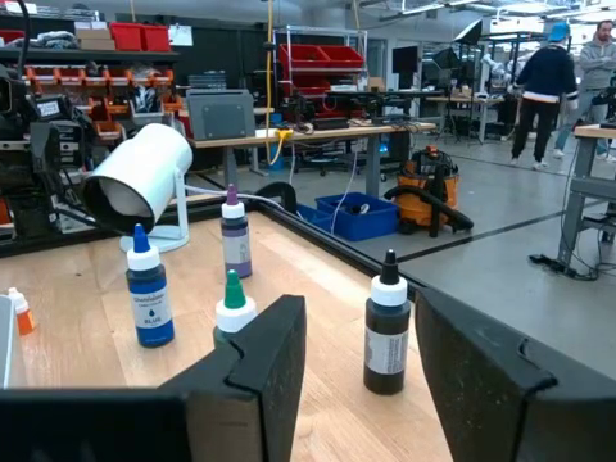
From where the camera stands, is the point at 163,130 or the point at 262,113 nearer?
the point at 163,130

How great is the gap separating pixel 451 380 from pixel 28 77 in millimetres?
2203

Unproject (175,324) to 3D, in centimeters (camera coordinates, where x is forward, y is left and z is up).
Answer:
(43.7, 13.8, -9.7)

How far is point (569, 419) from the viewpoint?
1.98 inches

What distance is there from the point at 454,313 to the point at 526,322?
1.964m

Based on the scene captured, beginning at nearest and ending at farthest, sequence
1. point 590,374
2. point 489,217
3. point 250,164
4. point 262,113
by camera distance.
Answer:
point 590,374, point 262,113, point 489,217, point 250,164

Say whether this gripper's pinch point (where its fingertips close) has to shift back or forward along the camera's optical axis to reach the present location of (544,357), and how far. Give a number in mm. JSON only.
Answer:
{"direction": "back", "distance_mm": 42}

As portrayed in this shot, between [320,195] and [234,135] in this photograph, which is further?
[320,195]

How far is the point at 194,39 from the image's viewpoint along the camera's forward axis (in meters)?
3.457

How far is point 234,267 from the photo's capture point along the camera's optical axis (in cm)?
52.6

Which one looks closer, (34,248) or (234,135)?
(34,248)

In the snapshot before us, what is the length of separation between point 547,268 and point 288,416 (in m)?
2.573

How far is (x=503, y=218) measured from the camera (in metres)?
3.068

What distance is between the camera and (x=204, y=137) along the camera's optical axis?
7.047 ft

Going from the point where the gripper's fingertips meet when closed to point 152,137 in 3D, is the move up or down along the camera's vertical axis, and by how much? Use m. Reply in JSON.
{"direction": "up", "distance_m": 0.153}

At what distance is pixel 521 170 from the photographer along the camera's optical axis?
451.5cm

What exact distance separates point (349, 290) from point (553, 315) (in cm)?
174.3

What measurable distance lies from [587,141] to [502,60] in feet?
11.536

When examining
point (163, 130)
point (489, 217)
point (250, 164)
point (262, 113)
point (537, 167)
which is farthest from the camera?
point (537, 167)

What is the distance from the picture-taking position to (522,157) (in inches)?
192.11

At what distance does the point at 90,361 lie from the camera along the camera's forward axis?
38.2 cm

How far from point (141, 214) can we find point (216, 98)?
169.2 centimetres

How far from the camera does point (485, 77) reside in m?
4.909

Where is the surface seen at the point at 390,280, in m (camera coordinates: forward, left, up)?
(0.305, -0.061, -0.036)

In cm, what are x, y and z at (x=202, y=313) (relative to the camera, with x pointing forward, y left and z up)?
(45.5, 11.5, -9.0)

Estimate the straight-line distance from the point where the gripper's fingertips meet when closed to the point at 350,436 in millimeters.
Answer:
218

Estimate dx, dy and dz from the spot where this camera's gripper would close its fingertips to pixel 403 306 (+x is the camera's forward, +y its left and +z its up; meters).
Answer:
(0.197, -0.057, -0.037)
